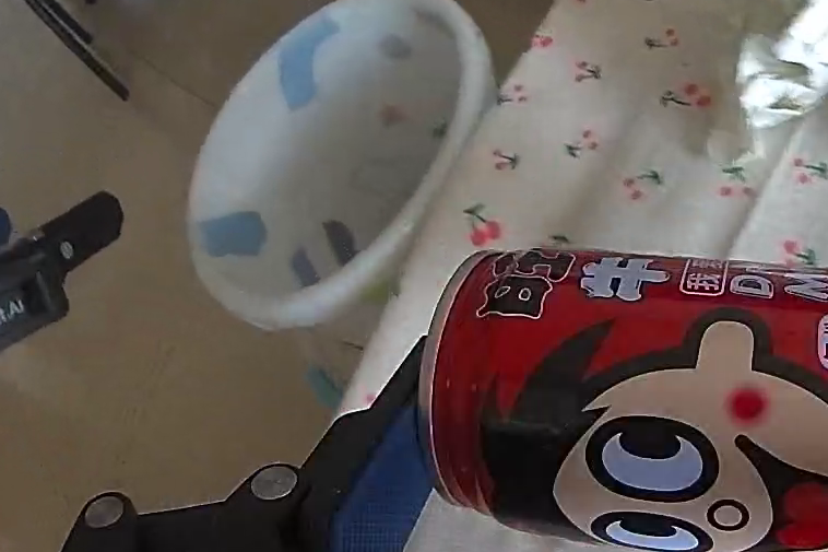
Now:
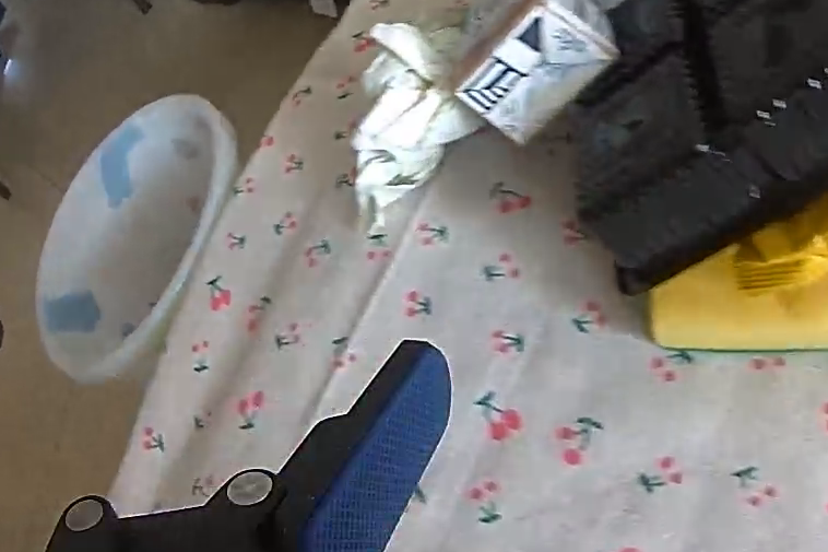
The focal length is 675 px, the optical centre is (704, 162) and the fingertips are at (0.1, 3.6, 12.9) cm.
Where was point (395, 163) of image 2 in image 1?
[796, 82]
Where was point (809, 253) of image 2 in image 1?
out of view
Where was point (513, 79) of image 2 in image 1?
out of view
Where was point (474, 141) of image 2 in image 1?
out of view
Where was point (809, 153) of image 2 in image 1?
out of view
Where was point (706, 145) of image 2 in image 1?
out of view
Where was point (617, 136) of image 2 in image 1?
out of view
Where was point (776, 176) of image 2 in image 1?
out of view
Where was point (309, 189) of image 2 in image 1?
[618, 104]
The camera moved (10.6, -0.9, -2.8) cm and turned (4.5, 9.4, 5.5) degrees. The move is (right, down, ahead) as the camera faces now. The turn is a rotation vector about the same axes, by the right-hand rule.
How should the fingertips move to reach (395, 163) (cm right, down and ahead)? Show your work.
Match in image 1: (796, 82)
Lens distortion: too large to triangulate
Depth by eye: about 23.7 cm
Right of the camera: about -11.7 cm
Down from the camera: about 0.0 cm
Offset = (right, down, depth) - fingertips = (-11.7, 0.0, 23.7) - (0.1, 3.6, 12.9) = (-11.8, -3.6, 10.8) cm
Would the fingertips close on that exact spot? no
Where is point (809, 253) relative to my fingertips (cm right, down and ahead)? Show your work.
Match in image 1: out of view, so can't triangulate
Depth by eye: about 17.8 cm
Right of the camera = (x - centre x) * depth / focal length = (809 - 704) * 17.8 / 675 = 2.8 cm
Down from the camera = (y - centre y) * depth / focal length = (253 - 162) * 17.8 / 675 = 2.4 cm
Offset = (right, down, depth) - fingertips = (2.8, 2.4, 17.8) - (0.1, 3.6, 12.9) = (2.7, -1.2, 4.9) cm
Would the fingertips close on that exact spot? no
